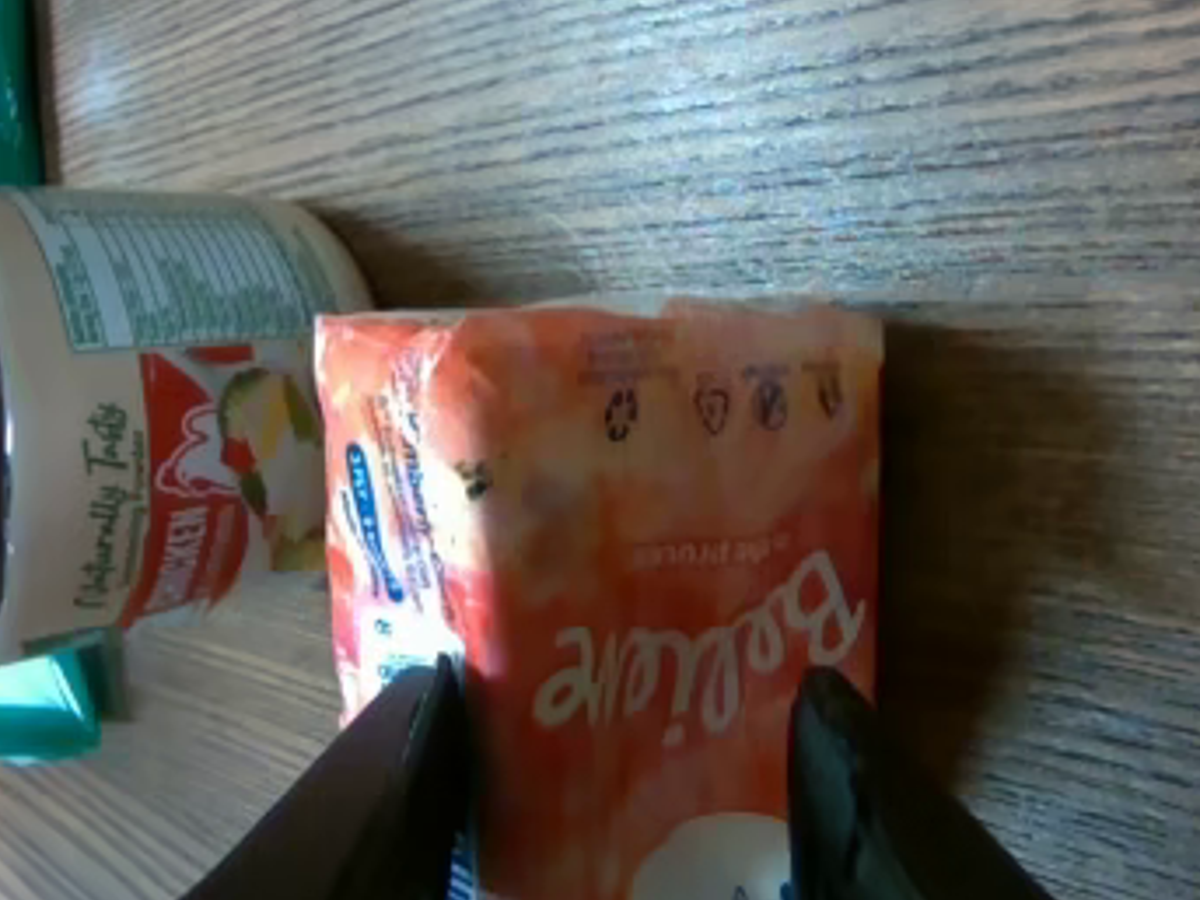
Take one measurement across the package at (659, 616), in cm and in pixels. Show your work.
True size ≈ 4.9 cm
Endpoints: (334, 616), (872, 616)
Size in pixels = 872 - 334 = 538 px
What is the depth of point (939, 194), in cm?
11.7
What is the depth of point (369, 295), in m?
0.177
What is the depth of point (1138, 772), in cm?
10.6
